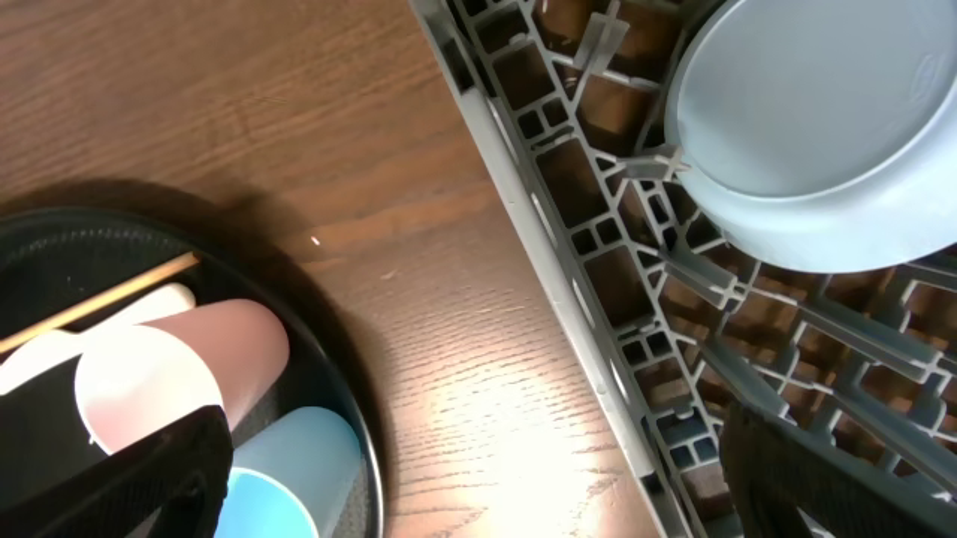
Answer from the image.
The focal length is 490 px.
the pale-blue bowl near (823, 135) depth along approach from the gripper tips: 9 cm
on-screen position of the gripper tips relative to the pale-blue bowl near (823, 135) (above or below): below
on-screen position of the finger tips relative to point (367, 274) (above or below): below
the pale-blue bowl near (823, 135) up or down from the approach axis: up
